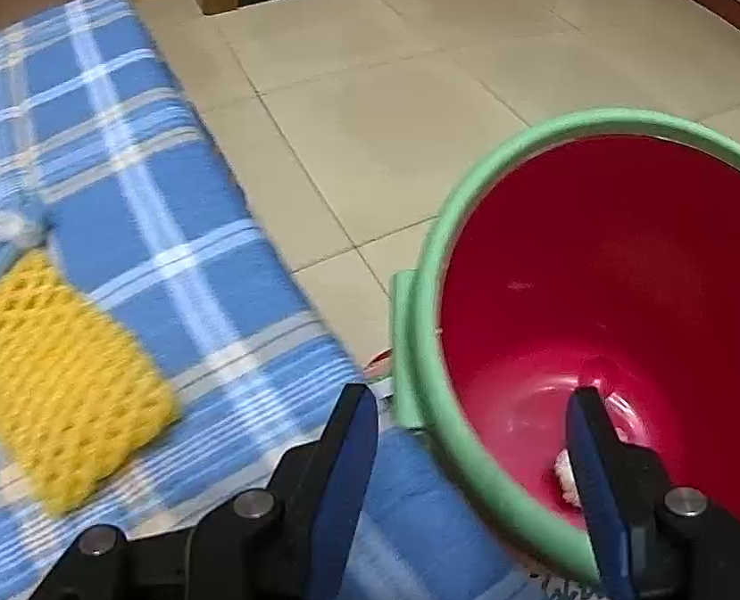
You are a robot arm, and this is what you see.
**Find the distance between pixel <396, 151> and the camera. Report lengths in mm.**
It's about 1071 mm away.

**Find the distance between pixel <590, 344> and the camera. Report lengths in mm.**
It's about 423 mm away.

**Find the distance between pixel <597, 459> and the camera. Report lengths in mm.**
It's about 87 mm away.

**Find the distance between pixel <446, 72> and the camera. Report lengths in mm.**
It's about 1250 mm away.

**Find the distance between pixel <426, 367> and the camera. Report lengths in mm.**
It's about 203 mm away.

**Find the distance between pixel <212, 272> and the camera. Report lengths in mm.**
It's about 188 mm away.

